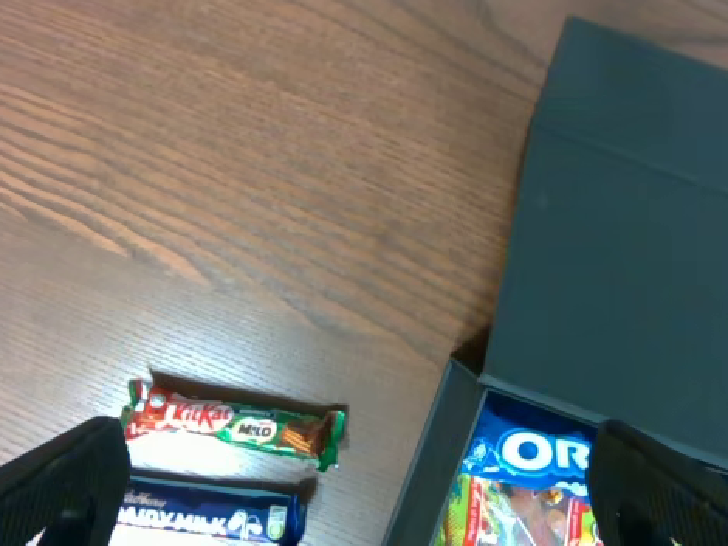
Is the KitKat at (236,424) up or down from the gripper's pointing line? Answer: Down.
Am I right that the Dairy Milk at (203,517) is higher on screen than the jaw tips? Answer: No.
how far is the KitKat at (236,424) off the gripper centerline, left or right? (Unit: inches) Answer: 2.8 in left.
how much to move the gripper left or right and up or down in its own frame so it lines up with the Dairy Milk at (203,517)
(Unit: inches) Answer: 3.6 in left, 8.0 in down.
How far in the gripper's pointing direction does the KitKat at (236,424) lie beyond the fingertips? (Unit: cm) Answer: Roughly 16.5 cm.
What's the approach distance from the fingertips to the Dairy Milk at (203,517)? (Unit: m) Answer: Roughly 0.139 m.
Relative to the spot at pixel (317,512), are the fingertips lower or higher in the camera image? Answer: Higher.
